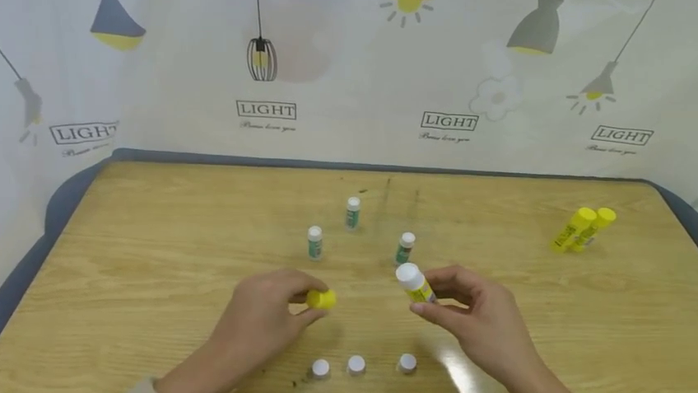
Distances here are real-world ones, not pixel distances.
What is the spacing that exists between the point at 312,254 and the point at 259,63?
31.0cm

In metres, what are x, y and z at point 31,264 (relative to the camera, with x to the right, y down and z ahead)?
(-0.437, 0.103, 0.578)

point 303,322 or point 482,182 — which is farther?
point 482,182

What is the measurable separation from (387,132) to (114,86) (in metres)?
0.409

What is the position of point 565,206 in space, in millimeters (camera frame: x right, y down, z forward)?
(380, 20, 715)

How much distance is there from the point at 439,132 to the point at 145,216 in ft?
1.604

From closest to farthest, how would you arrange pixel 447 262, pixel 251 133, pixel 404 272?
pixel 404 272 → pixel 447 262 → pixel 251 133

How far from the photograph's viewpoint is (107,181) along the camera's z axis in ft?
2.283

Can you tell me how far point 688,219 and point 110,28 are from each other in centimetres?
93.2

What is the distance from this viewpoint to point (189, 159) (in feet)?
2.375

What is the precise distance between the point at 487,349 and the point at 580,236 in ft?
1.081

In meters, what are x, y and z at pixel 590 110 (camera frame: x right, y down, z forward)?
(0.382, -0.151, 0.643)

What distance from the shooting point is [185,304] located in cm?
55.7

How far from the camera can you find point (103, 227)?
62.2cm

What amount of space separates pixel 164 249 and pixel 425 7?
519mm

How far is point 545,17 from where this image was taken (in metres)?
0.546

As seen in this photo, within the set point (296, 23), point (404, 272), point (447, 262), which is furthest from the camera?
point (447, 262)

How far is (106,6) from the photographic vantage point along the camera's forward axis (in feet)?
1.591

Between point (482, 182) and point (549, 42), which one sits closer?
point (549, 42)

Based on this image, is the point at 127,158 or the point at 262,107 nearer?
the point at 262,107

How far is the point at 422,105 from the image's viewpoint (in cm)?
65.1

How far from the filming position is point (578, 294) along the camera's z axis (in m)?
0.595

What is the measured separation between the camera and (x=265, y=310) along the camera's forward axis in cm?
37.8
